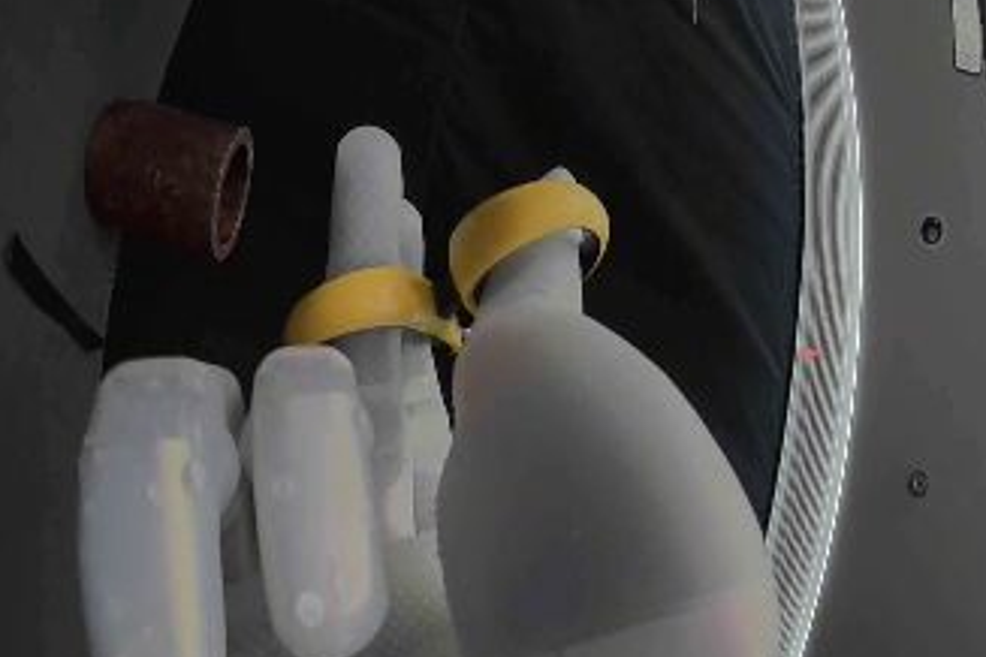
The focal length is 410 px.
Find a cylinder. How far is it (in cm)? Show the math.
Pixel: (170, 176)
Edge pixels: (150, 241), (183, 113)
Size in pixels = √((183 - 150)² + (241 - 113)²) = 132 px
True size ≈ 7.7 cm
Depth = focal length × true size / size in pixels = 410 × 7.7 / 132 = 23.9 cm
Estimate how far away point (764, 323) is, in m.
1.141
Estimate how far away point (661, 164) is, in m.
0.914
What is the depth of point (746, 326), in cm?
110.0
